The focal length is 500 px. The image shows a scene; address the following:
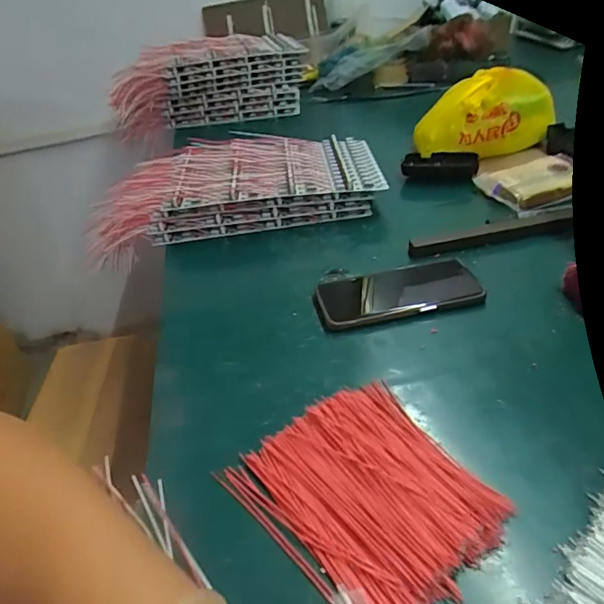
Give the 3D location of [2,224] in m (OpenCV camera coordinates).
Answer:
(-0.808, -0.210, 1.357)

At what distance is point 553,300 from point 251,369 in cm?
29.8

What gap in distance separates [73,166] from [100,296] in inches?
17.54

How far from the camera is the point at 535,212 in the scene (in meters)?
0.601

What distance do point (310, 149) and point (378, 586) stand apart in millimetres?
597

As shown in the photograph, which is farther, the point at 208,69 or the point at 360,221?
the point at 208,69

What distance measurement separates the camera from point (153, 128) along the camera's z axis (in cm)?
109.5

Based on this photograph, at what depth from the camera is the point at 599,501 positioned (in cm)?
31.9

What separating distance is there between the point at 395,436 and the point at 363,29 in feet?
3.299

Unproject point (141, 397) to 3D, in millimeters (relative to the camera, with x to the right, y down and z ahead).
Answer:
(-209, 125, 654)

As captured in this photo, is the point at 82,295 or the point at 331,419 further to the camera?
the point at 82,295

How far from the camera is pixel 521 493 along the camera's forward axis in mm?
332

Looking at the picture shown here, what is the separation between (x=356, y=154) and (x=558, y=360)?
0.395 m

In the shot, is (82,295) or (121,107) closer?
(121,107)

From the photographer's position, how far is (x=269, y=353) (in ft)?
1.532

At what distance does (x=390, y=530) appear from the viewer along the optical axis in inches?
12.01

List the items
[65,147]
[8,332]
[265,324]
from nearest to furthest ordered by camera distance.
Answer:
[265,324] < [65,147] < [8,332]

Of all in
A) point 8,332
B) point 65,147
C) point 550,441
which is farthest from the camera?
point 8,332

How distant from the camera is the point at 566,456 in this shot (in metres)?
0.349

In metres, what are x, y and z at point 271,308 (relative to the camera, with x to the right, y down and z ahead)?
(-0.033, 0.007, 0.535)

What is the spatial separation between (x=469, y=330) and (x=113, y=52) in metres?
0.729

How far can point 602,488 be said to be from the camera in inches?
12.96

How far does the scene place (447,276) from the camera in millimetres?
519
